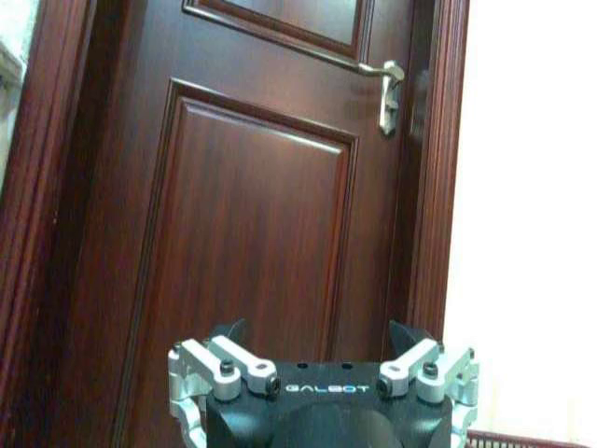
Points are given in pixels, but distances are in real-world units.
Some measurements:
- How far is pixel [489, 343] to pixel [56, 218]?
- The distance from pixel [489, 343] to pixel [56, 218] is 926 millimeters.
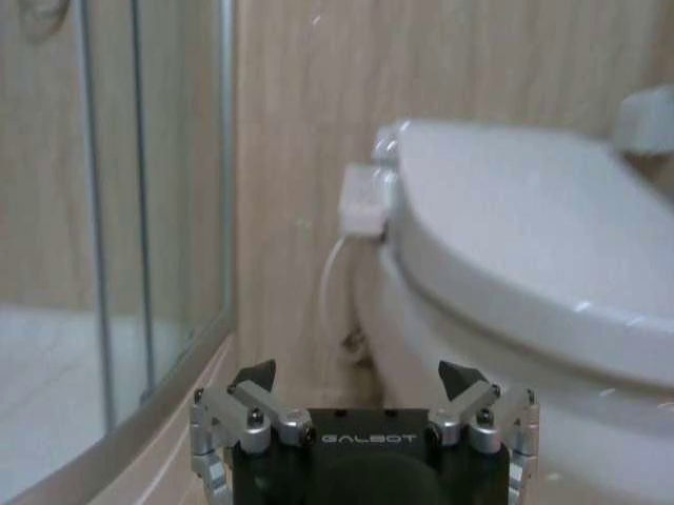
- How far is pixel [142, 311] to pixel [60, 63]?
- The distance from pixel [142, 311] to pixel [60, 63] is 673 millimeters.
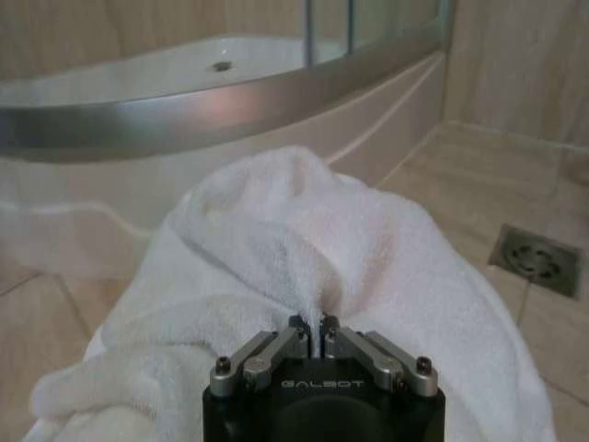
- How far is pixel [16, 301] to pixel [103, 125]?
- The distance from pixel [16, 301] to pixel [103, 125] is 275 millimeters.
